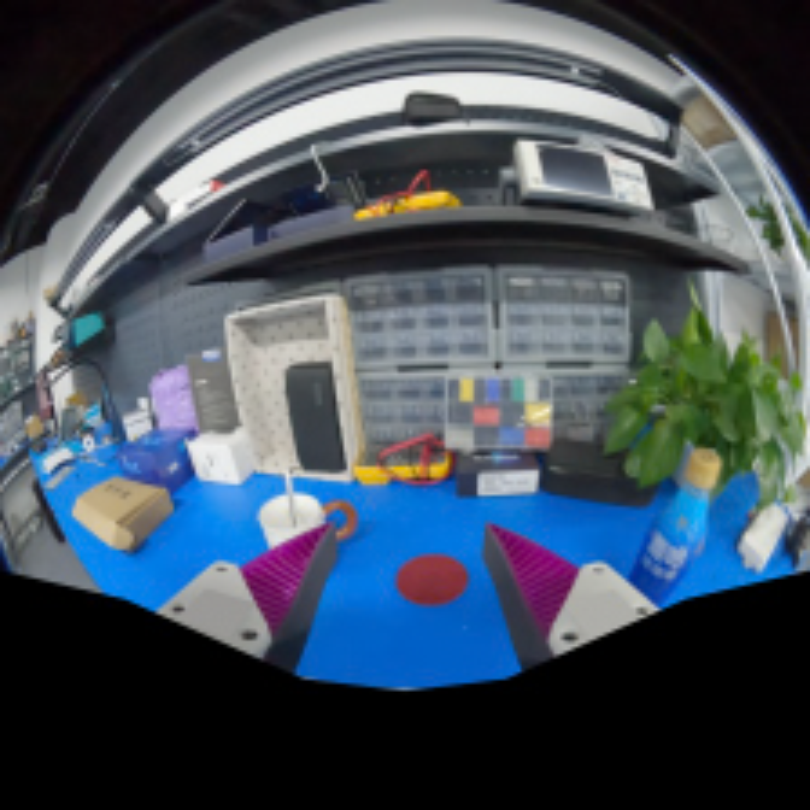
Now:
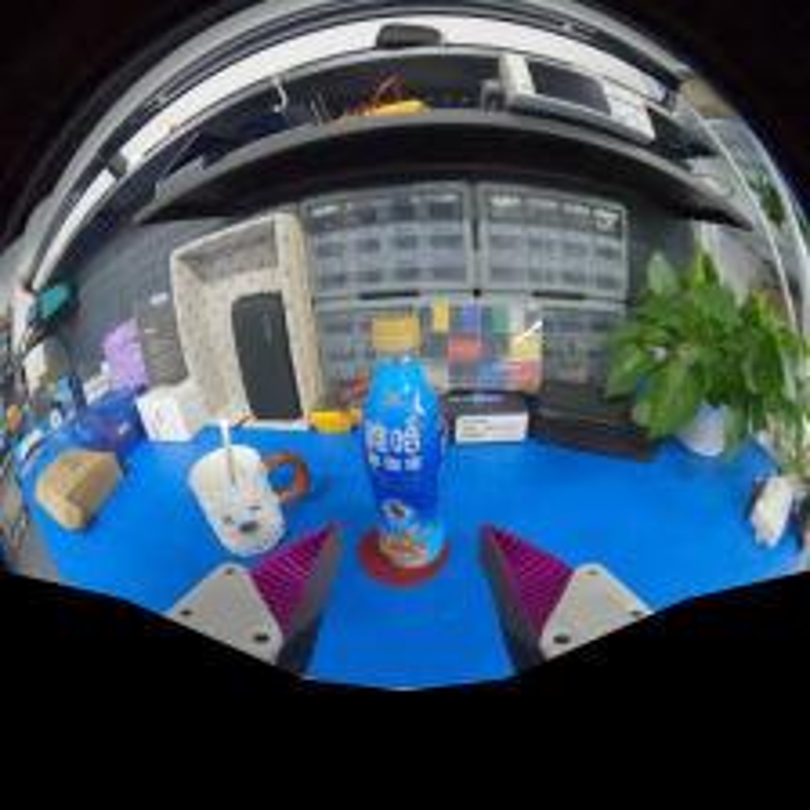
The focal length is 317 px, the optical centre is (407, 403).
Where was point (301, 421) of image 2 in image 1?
[345, 473]
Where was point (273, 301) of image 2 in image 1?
[324, 372]
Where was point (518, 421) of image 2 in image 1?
[530, 476]
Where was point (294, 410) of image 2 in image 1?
[339, 464]
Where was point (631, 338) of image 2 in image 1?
[628, 400]
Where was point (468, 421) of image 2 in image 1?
[488, 477]
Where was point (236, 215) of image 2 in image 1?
[281, 280]
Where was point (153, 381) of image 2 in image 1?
[203, 427]
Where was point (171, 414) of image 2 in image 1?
[223, 459]
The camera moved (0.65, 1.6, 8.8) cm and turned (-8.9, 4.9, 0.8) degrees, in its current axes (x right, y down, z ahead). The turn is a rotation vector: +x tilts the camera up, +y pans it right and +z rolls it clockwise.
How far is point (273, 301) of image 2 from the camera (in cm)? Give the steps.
In image 1: (324, 372)
Lens distortion: too large to triangulate
Estimated depth ≈ 41.9 cm
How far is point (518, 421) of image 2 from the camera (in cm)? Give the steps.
In image 1: (530, 476)
Lens distortion: too large to triangulate
Estimated depth ≈ 42.4 cm
